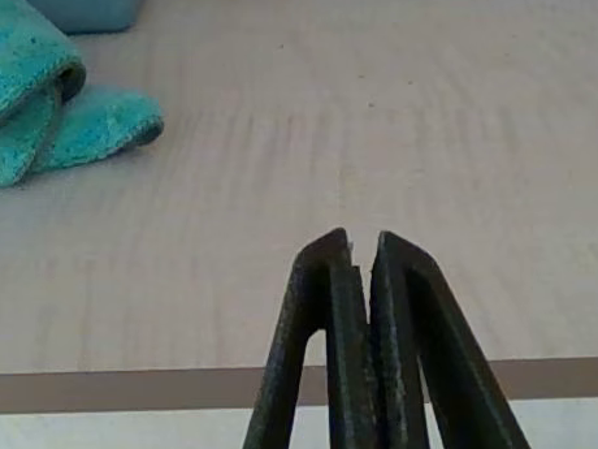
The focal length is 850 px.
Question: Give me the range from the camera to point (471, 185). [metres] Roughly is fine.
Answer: 0.39 metres.

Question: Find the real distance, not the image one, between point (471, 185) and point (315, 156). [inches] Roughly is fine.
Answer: 3 inches.

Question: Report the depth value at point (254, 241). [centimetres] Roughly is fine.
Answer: 35 centimetres.

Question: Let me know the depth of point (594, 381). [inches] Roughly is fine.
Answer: 12 inches.

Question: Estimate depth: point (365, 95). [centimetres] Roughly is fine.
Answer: 47 centimetres.

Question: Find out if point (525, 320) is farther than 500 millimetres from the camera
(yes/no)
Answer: No.

